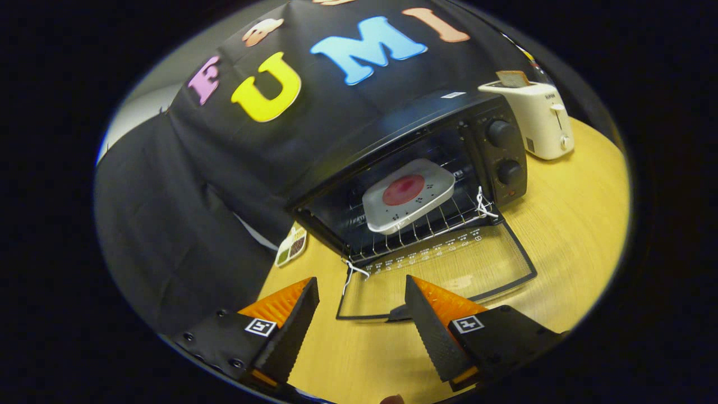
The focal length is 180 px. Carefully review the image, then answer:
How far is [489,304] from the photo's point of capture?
135 mm

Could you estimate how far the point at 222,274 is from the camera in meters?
0.445

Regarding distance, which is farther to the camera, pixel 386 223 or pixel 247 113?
pixel 247 113

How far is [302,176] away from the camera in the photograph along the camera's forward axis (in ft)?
2.263

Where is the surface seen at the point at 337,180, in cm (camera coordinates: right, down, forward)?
(-3.2, -3.2, 21.0)

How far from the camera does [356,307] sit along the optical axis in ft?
0.771

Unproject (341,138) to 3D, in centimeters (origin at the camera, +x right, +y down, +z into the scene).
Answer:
(-7.9, -26.9, 60.1)

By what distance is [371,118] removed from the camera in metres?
0.554

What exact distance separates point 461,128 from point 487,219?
0.444 ft

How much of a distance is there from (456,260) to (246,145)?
81.2 cm

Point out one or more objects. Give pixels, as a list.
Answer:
- worktop [566,224]
- wire rack [426,227]

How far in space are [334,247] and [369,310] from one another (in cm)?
12.3

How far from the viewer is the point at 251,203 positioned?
760mm

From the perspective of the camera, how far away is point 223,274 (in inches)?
17.69

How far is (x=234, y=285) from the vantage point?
45.9 cm

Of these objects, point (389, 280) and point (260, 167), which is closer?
point (389, 280)

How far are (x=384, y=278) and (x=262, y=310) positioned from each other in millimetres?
208

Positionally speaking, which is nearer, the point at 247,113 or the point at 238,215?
the point at 247,113
